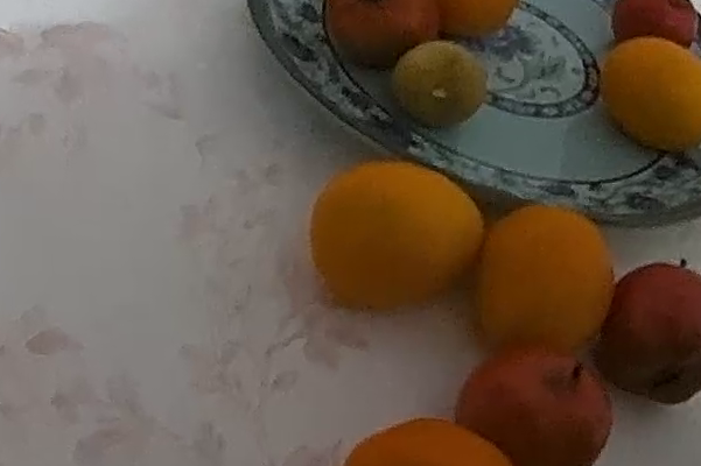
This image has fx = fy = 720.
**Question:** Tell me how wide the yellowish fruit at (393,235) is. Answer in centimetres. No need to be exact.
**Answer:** Roughly 4 centimetres.

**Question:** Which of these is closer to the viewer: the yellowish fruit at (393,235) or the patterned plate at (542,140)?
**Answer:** It's the yellowish fruit.

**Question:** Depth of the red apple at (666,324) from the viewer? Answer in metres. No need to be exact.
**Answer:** Its depth is about 0.15 metres.

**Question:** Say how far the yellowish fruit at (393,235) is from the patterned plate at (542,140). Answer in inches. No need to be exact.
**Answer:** The distance is about 3 inches.

